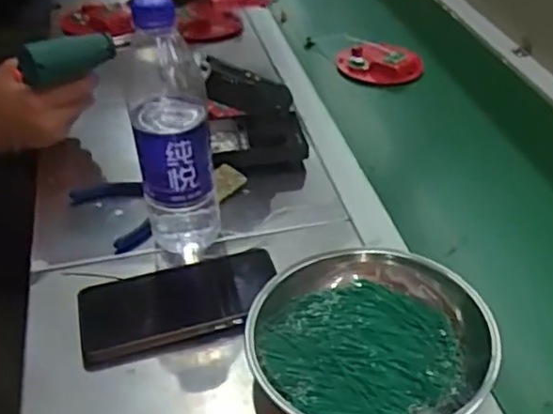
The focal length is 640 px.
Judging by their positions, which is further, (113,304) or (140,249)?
(140,249)

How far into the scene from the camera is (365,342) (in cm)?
49.8

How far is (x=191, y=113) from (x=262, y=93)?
16.0cm

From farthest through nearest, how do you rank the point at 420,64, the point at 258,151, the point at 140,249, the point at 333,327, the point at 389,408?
the point at 420,64 > the point at 258,151 > the point at 140,249 > the point at 333,327 > the point at 389,408

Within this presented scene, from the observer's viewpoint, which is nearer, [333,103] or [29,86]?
[29,86]

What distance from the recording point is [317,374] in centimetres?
46.9

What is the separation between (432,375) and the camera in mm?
477

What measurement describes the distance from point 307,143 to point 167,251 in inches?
8.64

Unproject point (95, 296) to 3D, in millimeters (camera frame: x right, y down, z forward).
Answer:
(-154, 77, 572)

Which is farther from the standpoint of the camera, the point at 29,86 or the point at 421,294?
the point at 29,86

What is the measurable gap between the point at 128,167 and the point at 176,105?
0.26 metres

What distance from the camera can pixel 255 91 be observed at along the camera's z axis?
0.71 metres

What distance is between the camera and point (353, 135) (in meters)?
1.00

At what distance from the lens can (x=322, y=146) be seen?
0.77 m

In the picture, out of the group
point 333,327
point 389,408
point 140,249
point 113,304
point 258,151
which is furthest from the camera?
point 258,151

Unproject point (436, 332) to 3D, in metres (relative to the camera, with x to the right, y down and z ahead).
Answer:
(0.131, 0.103, 0.511)

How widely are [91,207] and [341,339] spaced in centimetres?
33.2

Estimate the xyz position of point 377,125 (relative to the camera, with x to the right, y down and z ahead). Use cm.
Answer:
(15.1, -12.1, 95.4)

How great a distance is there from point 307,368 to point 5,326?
824mm

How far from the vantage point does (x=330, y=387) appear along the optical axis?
0.46 metres

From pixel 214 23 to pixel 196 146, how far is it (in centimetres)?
59.5

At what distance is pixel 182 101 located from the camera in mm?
577

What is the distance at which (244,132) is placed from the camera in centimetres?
78.0
